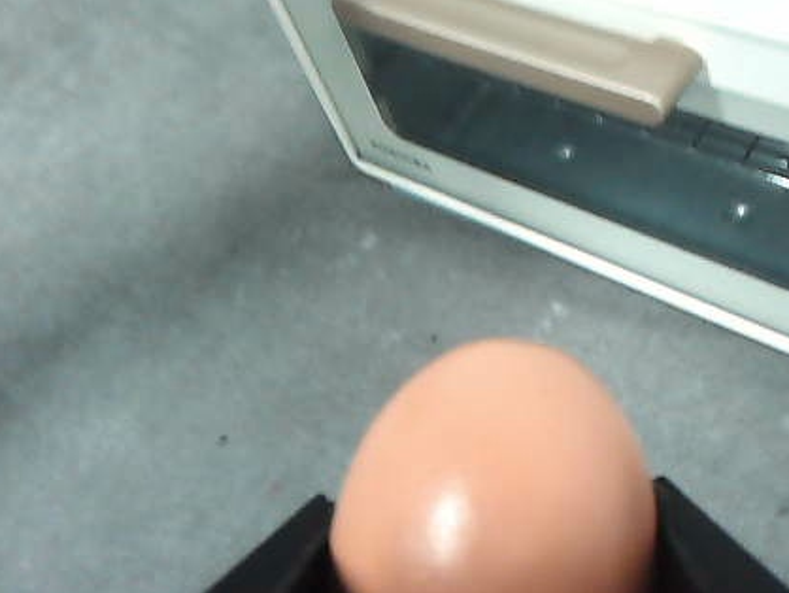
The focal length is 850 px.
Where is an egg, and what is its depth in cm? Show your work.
Location: (495, 529)
Opposite edges: (331, 553), (652, 553)
Size in the image = 652 − 331 = 321 px
Actual size ≈ 3.9 cm
Distance = focal length × actual size ÷ size in the image = 850 × 3.9 ÷ 321 = 10.3 cm
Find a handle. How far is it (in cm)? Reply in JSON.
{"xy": [620, 76], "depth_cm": 26.7}
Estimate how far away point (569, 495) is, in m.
0.099
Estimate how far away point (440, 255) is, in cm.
48.6
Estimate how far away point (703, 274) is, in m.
0.381
